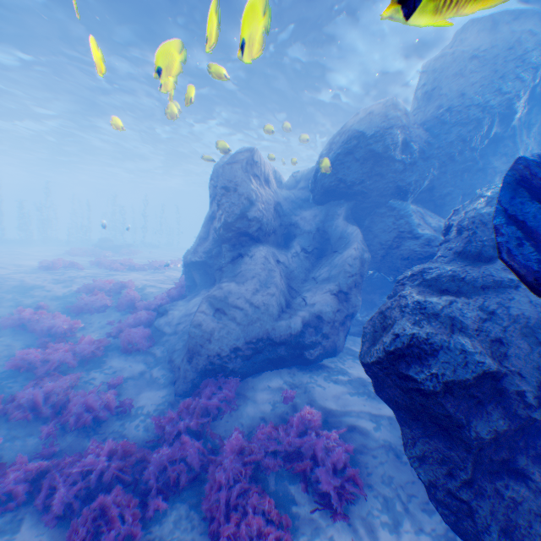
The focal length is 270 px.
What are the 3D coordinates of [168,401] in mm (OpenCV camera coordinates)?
(-2952, 3810, 7840)

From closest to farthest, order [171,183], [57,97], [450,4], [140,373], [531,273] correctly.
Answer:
[450,4], [531,273], [140,373], [57,97], [171,183]

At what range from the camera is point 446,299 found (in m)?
4.89

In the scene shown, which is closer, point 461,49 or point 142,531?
point 142,531

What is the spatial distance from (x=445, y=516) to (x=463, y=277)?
4.05 m

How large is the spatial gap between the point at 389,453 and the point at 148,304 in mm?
10450

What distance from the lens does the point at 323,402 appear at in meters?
7.33

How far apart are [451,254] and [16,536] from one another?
32.9 feet

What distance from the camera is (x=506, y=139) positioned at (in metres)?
11.4

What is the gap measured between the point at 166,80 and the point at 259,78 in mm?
15901

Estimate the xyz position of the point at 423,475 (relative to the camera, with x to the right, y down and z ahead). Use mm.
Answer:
(2377, 3194, 4215)

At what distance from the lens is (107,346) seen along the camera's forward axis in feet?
33.1

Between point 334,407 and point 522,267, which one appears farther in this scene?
point 334,407

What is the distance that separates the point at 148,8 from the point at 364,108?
1058 cm

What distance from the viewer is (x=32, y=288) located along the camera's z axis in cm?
1354

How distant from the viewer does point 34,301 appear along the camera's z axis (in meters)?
12.4

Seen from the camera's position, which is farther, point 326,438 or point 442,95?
point 442,95

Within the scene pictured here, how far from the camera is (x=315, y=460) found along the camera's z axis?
581 centimetres

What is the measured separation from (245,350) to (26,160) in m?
56.0

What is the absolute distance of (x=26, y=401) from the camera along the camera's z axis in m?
6.90

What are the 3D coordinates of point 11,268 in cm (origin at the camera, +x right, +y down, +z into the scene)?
(-1673, -14, 1747)

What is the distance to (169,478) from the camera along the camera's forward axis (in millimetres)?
5871

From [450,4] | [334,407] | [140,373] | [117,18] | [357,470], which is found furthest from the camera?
[117,18]
